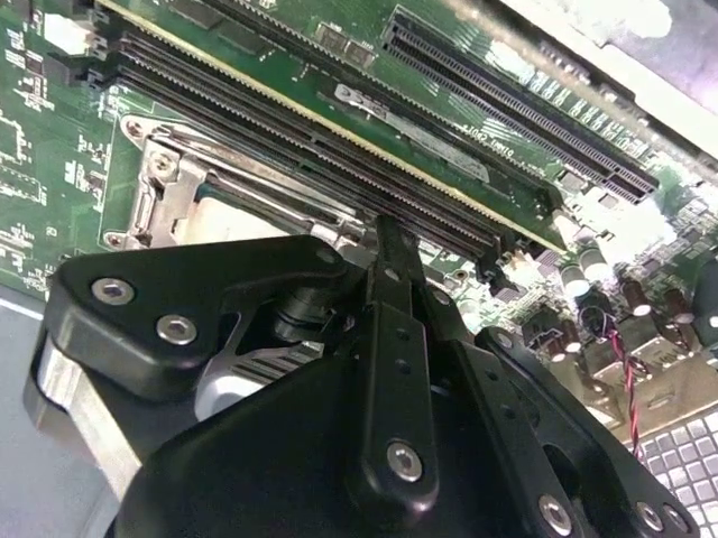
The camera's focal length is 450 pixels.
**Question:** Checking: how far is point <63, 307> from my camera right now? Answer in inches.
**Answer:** Roughly 2.7in

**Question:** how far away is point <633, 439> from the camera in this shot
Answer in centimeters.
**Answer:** Roughly 16.0cm

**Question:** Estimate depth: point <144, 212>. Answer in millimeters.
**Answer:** Roughly 162mm

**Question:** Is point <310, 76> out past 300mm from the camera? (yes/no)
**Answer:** No

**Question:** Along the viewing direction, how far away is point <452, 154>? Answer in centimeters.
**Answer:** Roughly 12.4cm

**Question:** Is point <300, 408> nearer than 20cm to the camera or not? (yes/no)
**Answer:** Yes

